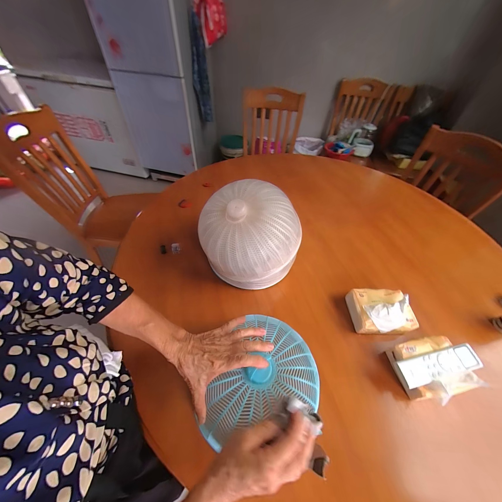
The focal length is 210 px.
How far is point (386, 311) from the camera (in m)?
0.469
